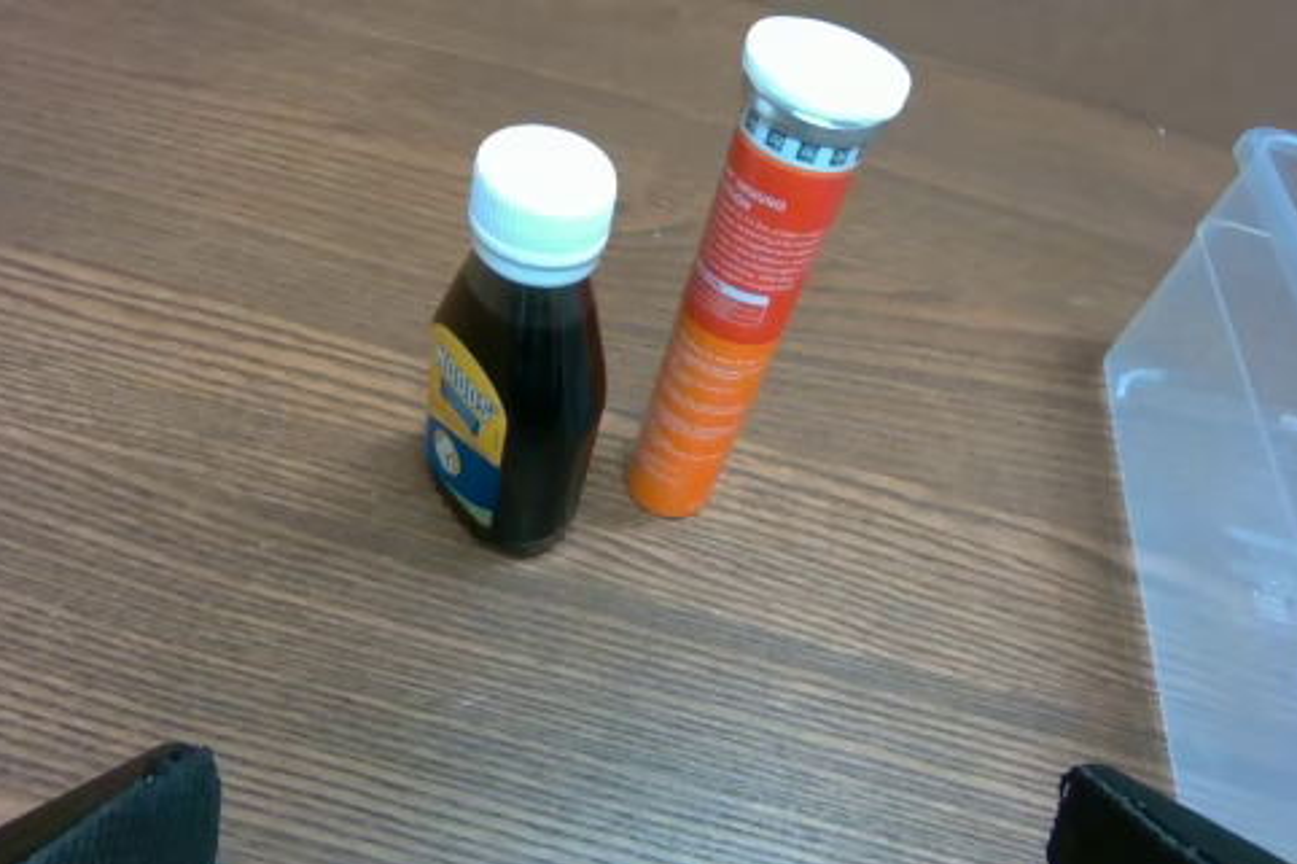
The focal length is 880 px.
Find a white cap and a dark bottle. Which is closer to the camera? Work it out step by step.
White cap: at (542, 200), depth ≈ 17.2 cm
Dark bottle: at (517, 362), depth ≈ 19.9 cm
Compare the depths: 17.2 < 19.9
Closer: white cap
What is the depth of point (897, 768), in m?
0.23
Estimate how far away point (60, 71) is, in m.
0.35
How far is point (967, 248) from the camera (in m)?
0.41
